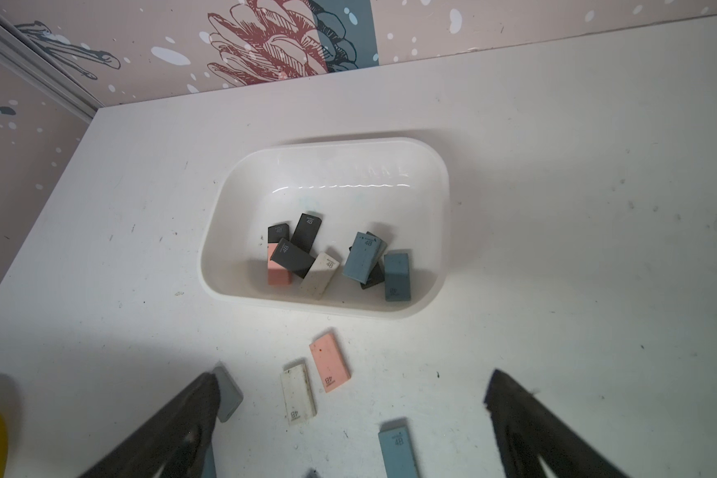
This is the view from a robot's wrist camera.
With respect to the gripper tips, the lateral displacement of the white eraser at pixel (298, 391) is 52 mm left.
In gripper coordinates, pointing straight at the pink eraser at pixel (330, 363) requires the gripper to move down.
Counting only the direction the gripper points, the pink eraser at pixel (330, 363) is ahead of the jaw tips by 122 mm.
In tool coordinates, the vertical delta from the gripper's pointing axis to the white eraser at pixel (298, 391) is 159 mm down.
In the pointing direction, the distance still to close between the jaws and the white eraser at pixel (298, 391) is 108 mm.
